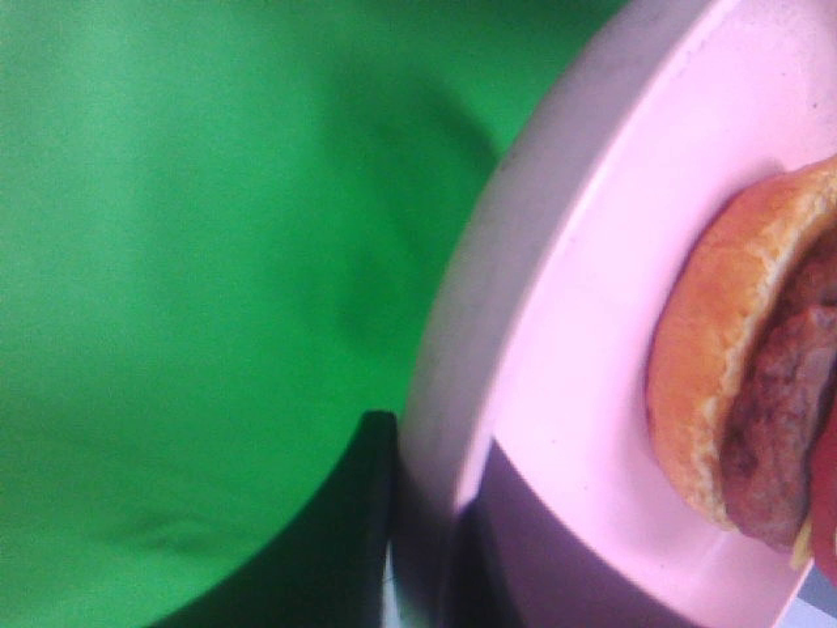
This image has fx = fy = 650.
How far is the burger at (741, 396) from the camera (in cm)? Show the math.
Actual size ≈ 7.7 cm
Edges: (741, 191), (741, 531)
Apparent size = 531 - 191 = 340 px
Depth = focal length · actual size / apparent size = 650 · 7.7 / 340 = 14.7 cm
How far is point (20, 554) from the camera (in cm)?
18.8
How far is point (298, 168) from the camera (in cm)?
21.5
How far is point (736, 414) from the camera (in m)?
0.143
